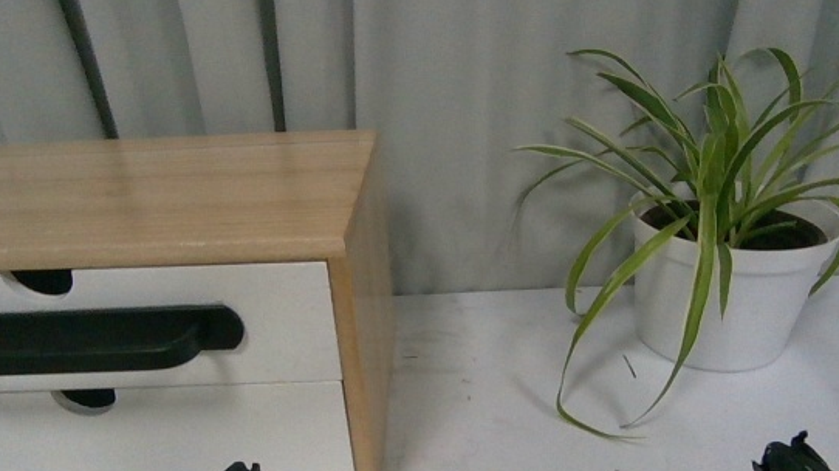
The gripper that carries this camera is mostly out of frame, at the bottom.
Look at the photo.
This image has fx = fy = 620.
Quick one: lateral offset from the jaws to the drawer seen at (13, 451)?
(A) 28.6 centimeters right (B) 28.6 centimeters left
B

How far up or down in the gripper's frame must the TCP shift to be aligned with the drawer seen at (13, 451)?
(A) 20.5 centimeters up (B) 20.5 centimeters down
B

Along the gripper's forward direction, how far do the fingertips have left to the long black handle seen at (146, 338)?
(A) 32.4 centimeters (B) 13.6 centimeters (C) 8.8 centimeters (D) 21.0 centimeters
D

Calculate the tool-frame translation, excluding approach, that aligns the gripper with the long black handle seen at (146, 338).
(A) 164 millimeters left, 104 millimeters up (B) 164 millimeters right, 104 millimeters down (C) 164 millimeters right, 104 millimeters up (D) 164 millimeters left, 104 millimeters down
D

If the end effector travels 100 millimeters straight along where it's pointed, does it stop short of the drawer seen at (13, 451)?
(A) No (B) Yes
B

